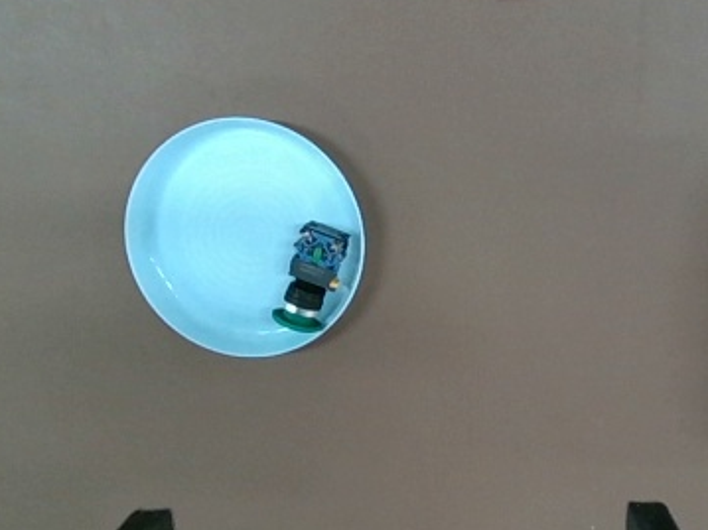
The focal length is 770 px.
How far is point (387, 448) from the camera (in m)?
0.618
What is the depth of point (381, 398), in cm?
61.1
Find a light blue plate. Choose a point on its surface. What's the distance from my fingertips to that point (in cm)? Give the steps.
Where the fingertips would meet: pixel (405, 519), depth ≈ 16.4 cm
Light blue plate: pixel (221, 198), depth ≈ 58.7 cm
Ahead = object depth − fingertip depth = 58.7 − 16.4 = 42.3 cm
Right of the fingertips ≈ -16.8 cm
Down from the fingertips ≈ -8.8 cm
Total distance = √(ahead² + right² + down²) = √(42.3² + (-16.8)² + (-8.8)²) = 46.4 cm
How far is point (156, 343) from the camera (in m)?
0.617
